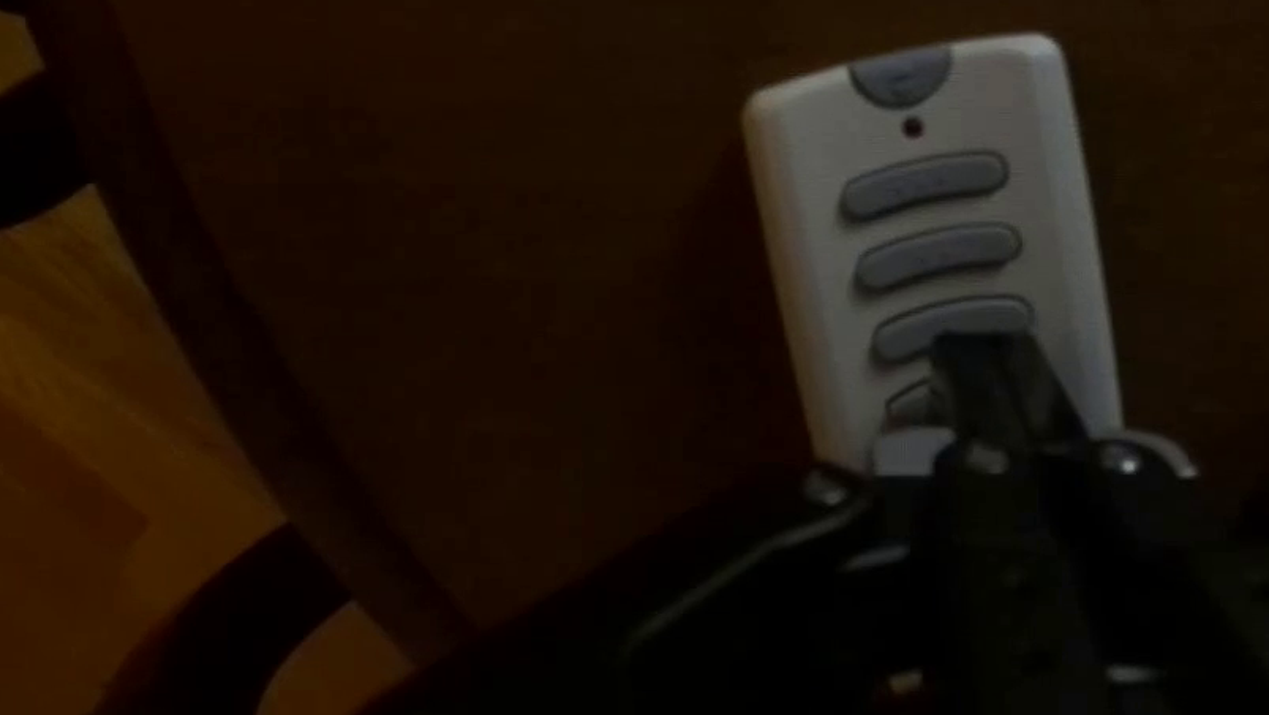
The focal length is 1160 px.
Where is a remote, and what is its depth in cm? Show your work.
Position in the image: (917, 144)
Edge pixels: (775, 282), (1094, 225)
Apparent size = √((1094 - 775)² + (282 - 225)²) = 324 px
Real size ≈ 4.9 cm
Depth = focal length × real size / apparent size = 1160 × 4.9 / 324 = 17.5 cm
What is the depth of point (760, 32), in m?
0.19
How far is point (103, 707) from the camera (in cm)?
28.8
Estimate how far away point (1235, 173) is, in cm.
19.8
